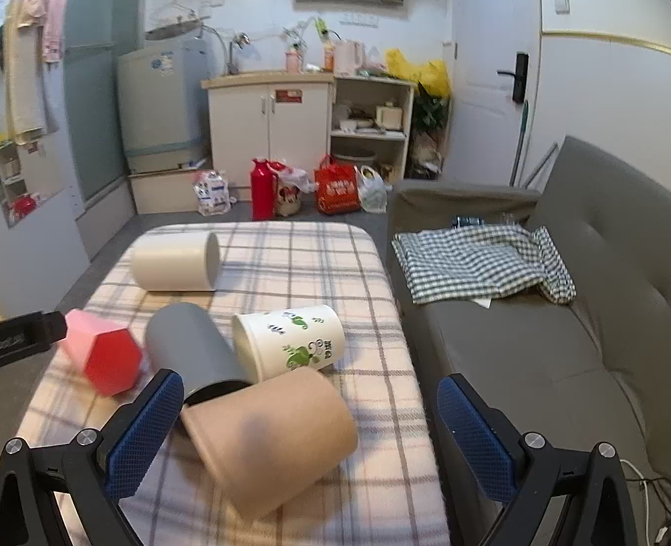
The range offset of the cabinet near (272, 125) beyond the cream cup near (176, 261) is 51 in.
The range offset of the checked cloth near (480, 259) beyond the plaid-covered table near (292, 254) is 13 in.
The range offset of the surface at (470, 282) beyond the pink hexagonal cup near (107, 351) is 20 in.
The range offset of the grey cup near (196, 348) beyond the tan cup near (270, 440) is 2 in.
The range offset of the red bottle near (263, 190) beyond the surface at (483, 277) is 30 in.
